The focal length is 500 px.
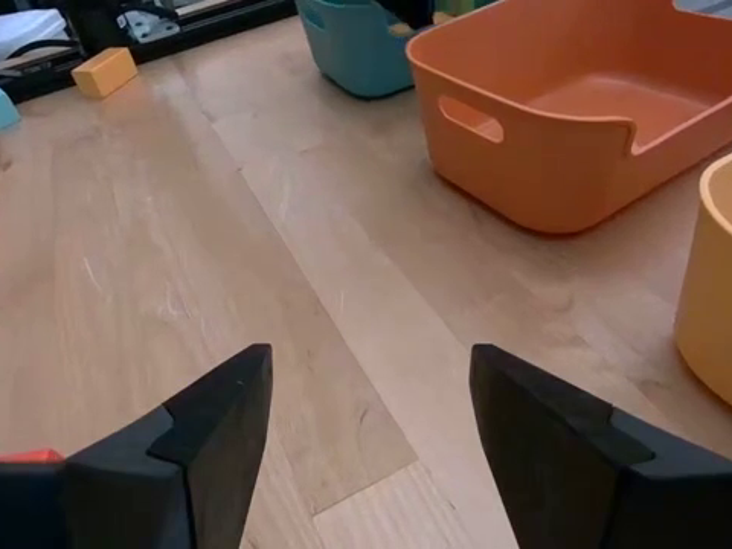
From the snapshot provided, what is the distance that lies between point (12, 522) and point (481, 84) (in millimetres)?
361

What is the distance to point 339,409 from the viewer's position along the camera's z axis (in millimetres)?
216

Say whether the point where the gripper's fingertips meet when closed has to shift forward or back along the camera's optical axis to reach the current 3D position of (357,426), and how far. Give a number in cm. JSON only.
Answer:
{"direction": "forward", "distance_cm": 10.0}

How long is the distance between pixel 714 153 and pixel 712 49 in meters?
0.072

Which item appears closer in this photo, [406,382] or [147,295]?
[406,382]

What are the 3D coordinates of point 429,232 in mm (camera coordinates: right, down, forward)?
(36, -24, 293)

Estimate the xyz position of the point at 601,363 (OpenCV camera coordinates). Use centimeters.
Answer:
(10.1, 3.9, 22.1)

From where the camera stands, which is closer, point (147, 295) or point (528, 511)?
point (528, 511)

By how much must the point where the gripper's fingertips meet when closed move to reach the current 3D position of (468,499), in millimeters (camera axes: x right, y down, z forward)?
(36, 64, 76)

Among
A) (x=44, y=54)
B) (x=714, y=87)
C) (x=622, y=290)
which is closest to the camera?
(x=622, y=290)

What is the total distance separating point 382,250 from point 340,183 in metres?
0.076

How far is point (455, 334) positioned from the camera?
9.42 inches

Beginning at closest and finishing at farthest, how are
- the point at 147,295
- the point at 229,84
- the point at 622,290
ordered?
1. the point at 622,290
2. the point at 147,295
3. the point at 229,84

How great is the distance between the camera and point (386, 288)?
0.265 metres

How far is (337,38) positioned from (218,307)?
24.3 centimetres

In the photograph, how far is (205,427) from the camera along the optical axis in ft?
0.218

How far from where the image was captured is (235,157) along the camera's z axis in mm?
381

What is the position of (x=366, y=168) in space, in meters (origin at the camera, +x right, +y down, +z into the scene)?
(0.000, -0.074, 0.350)

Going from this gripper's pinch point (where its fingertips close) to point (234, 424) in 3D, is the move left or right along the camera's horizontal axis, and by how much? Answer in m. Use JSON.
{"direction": "left", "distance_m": 0.022}

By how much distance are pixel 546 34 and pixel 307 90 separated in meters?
0.203

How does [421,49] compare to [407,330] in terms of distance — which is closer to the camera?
[407,330]

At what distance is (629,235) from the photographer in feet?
0.903

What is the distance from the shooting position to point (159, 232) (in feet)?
1.054

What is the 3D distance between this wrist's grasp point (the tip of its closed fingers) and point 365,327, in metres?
0.139

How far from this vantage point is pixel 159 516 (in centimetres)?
5.2

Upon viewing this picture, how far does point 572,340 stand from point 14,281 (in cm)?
33.0

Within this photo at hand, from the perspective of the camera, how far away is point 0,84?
50.4 centimetres
